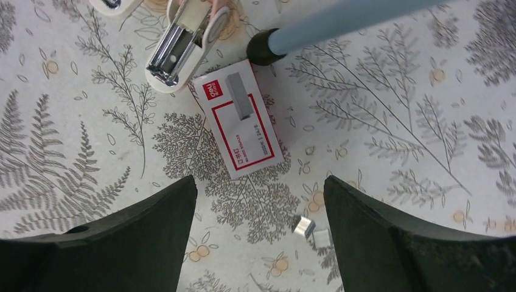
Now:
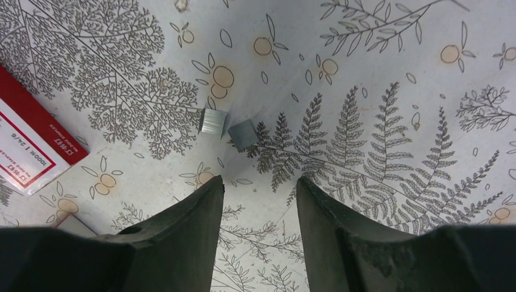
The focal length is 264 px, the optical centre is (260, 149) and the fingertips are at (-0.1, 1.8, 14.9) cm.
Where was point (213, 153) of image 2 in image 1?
[294, 247]
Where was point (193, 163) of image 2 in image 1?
[276, 251]
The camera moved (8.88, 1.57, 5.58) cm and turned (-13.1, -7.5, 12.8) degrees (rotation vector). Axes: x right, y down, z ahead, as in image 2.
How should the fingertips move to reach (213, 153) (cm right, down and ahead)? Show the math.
In image 1: (294, 247)
Lens distortion: small
With the camera's turn undone = (294, 247) rotated by (13.1, 7.5, -12.8) degrees = (341, 172)
Shift in x = 341 - 213 = 128 px
Pixels from centre = 341 - 260 = 81 px
Depth = (focal length × move right - pixels from centre × move ahead) / shift = (264 × 8.88 - 81 × 5.58) / 128 = (2344.32 - 451.98) / 128 = 1892.34 / 128 = 14.8 cm
Right of the camera = (x - centre x) × depth / focal length = (213 - 260) × 14.8 / 264 = -2.6 cm
Down from the camera = (y - centre y) × depth / focal length = (153 - 149) × 14.8 / 264 = 0.2 cm
From the fingertips = (right, down, depth) - fingertips = (-2.6, 0.2, 14.8) - (-0.1, 1.8, 14.9) = (-2.5, -1.6, -0.1) cm
Would the fingertips close on that exact spot? maybe
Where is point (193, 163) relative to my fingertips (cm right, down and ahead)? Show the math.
In image 1: (276, 251)
Lens distortion: small
With the camera's turn undone = (276, 251) rotated by (13.1, 7.5, -12.8) degrees = (324, 178)
Shift in x = 324 - 193 = 131 px
Pixels from centre = 324 - 260 = 64 px
Depth = (focal length × move right - pixels from centre × move ahead) / shift = (264 × 8.88 - 64 × 5.58) / 131 = (2344.32 - 357.12) / 131 = 1987.2 / 131 = 15.2 cm
Right of the camera = (x - centre x) × depth / focal length = (193 - 260) × 15.2 / 264 = -3.9 cm
Down from the camera = (y - centre y) × depth / focal length = (163 - 149) × 15.2 / 264 = 0.8 cm
From the fingertips = (right, down, depth) - fingertips = (-3.9, 0.8, 15.2) - (-0.1, 1.8, 14.9) = (-3.8, -1.0, 0.3) cm
Would the fingertips close on that exact spot? maybe
